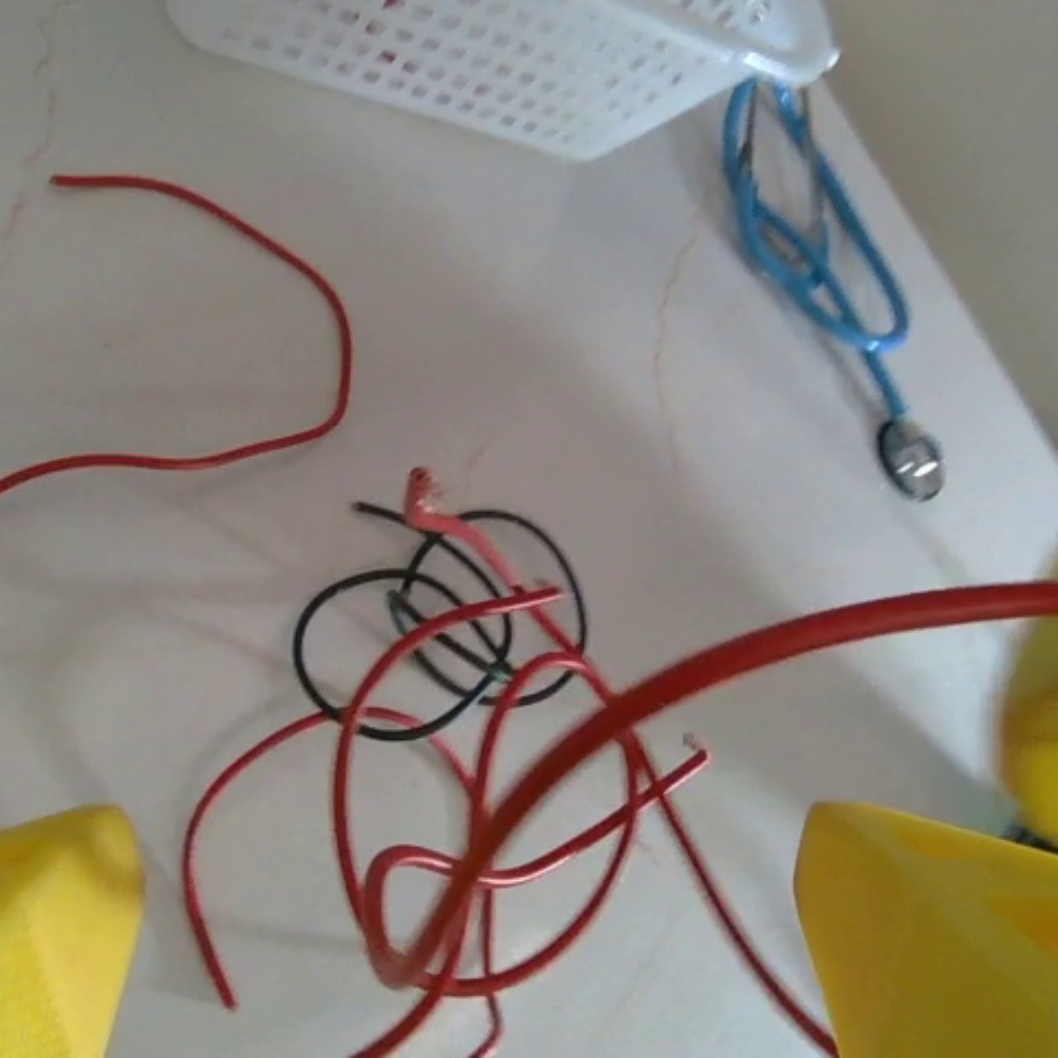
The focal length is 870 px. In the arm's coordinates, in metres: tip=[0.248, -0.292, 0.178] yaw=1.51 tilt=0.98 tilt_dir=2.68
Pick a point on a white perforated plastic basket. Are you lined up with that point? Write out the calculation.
White perforated plastic basket: pixel (567, 78)
Where the gripper would land if lowered vertically: (155, 888)
Error right in the picture ≈ 0.098 m
Error up in the picture ≈ 0.278 m
Picture right, in the arm's axes = (cos(yaw), sin(yaw)) = (cos(1.51), sin(1.51)) = (0.061, 0.998)
Picture up, in the arm's axes = (-sin(yaw), cos(yaw)) = (-0.998, 0.061)
Move = error right × picture right + error up × picture up = 0.098 × (0.061, 0.998) + 0.278 × (-0.998, 0.061) = (-0.271, 0.115) m
New position = tip + move = (0.248, -0.292) + (-0.271, 0.115) = (-0.023, -0.177) m
Length of the move = √((-0.271)² + 0.115²) = 0.294 m
Lined up (within 0.02 m)? 0.294 ≥ 0.02, so no
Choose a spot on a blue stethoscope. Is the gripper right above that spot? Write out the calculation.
Blue stethoscope: pixel (792, 254)
Where the gripper would land if lowered vertically: (155, 888)
Error right in the picture ≈ 0.283 m
Error up in the picture ≈ 0.311 m
Picture right, in the arm's axes = (cos(yaw), sin(yaw)) = (cos(1.51), sin(1.51)) = (0.061, 0.998)
Picture up, in the arm's axes = (-sin(yaw), cos(yaw)) = (-0.998, 0.061)
Move = error right × picture right + error up × picture up = 0.283 × (0.061, 0.998) + 0.311 × (-0.998, 0.061) = (-0.293, 0.301) m
New position = tip + move = (0.248, -0.292) + (-0.293, 0.301) = (-0.045, 0.009) m
Length of the move = √((-0.293)² + 0.301²) = 0.420 m
Lined up (within 0.02 m)? 0.420 ≥ 0.02, so no
